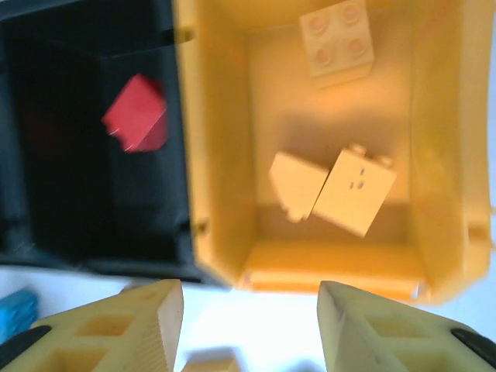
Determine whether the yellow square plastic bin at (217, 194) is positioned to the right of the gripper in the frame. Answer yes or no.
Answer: no
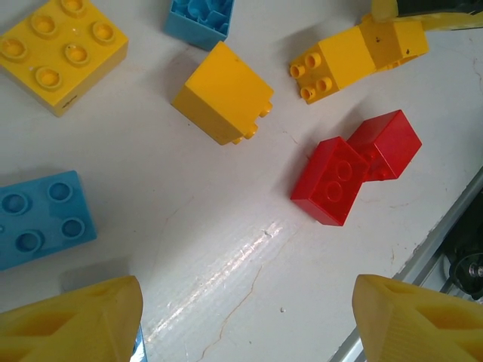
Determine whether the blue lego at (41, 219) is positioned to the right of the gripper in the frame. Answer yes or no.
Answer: no
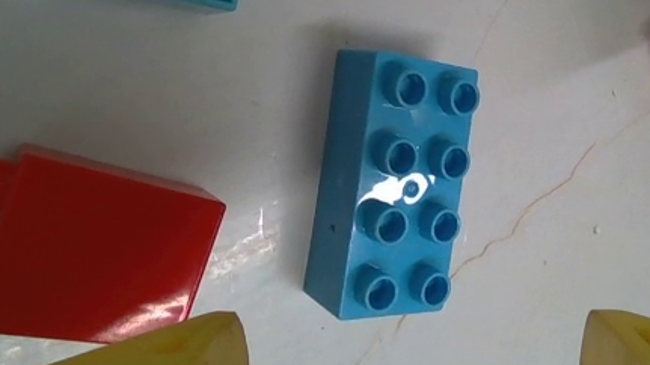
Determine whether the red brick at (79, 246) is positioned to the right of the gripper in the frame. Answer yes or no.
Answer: no
